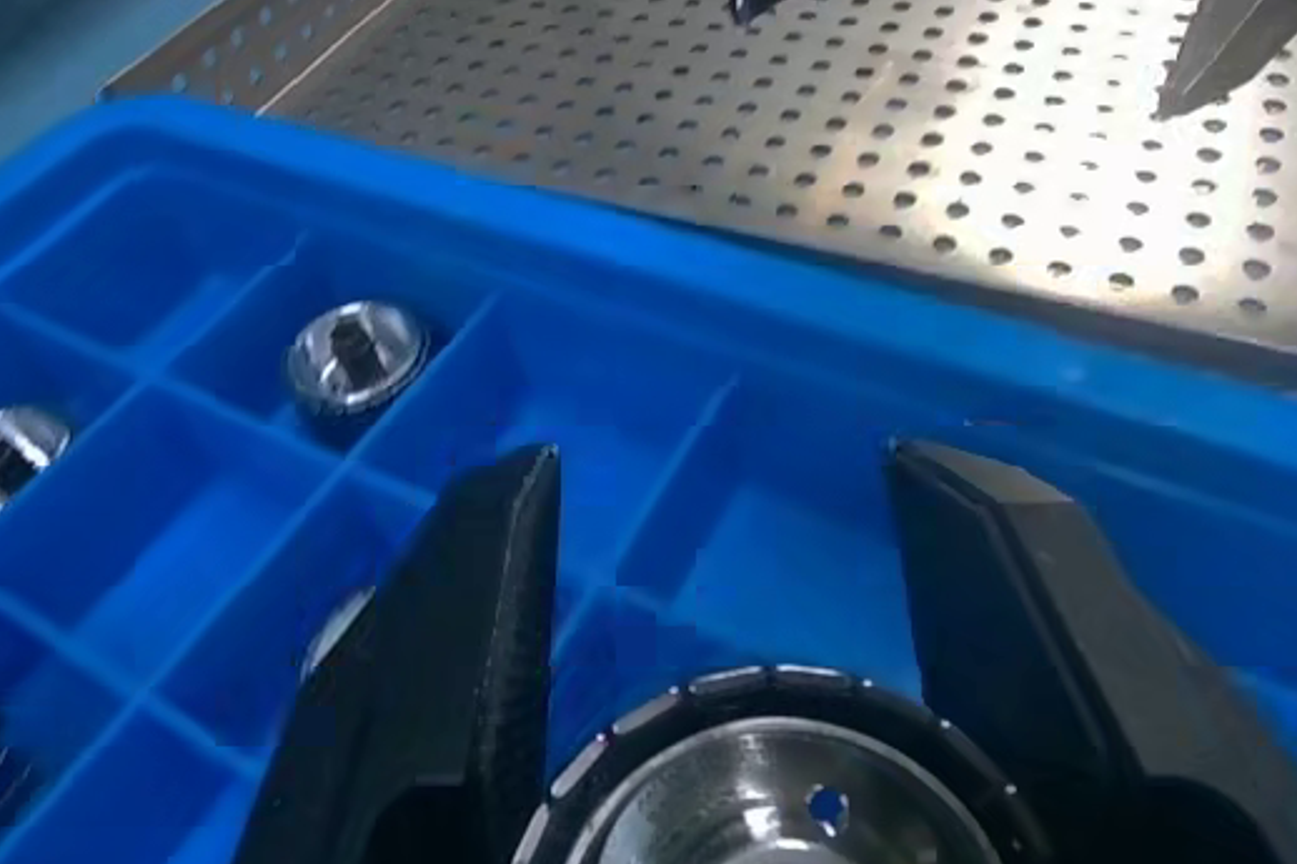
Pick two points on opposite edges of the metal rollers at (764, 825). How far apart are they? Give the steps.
Real size ≈ 3.5 cm
Opposite edges: (529, 825), (1035, 825)
Apparent size = 1035 - 529 = 506 px
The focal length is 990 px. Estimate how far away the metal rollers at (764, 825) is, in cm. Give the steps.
Distance = focal length · real size / apparent size = 990 · 3.5 / 506 = 6.8 cm
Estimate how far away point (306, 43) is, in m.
0.374
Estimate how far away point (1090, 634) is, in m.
0.067
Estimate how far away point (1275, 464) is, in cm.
13.1
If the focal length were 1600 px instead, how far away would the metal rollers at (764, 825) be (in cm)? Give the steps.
Distance = focal length · real size / apparent size = 1600 · 3.5 / 506 = 11.1 cm
